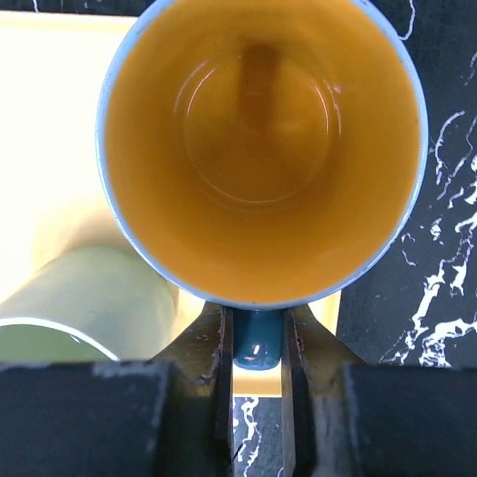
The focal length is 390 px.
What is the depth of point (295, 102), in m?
0.15
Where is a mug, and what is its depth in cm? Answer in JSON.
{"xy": [262, 124], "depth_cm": 15.7}
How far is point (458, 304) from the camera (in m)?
0.25
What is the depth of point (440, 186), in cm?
22.4
